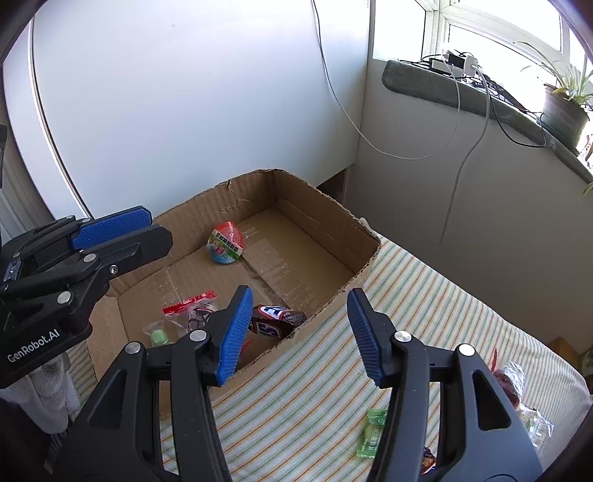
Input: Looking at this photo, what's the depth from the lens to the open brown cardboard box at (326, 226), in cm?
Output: About 23.6 centimeters from the camera.
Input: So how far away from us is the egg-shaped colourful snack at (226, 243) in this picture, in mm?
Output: Looks like 233 millimeters.
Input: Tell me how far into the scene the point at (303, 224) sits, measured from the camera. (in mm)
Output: Depth: 265 millimeters.
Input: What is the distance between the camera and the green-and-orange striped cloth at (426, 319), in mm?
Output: That's 191 millimeters.
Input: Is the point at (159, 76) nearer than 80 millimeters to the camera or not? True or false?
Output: False
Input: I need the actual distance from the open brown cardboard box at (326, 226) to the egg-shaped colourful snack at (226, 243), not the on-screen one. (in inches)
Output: That's roughly 4.2 inches.
